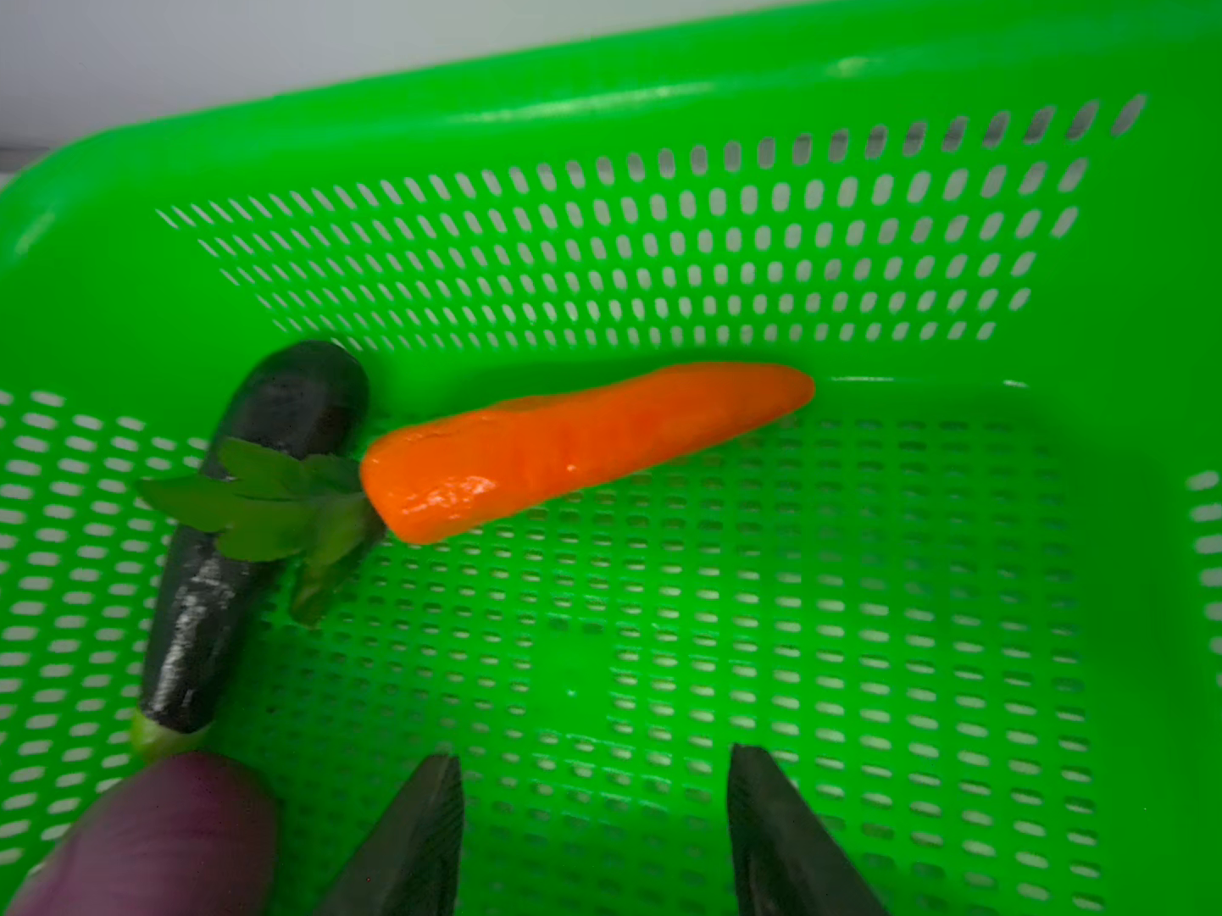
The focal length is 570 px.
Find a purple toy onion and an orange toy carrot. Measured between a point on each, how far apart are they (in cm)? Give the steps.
Purple toy onion: pixel (148, 890), depth ≈ 14.0 cm
Orange toy carrot: pixel (453, 474), depth ≈ 17.4 cm
Gap in the image plane ≈ 11.6 cm
Depth gap = 17.4 − 14.0 = 3.4 cm
Straight-line distance = √(gap in the image plane² + depth gap²) = √(11.6² + 3.4²) = 12.1 cm
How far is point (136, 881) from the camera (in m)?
0.140
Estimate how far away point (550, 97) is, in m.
0.128
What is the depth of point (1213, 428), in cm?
13.2
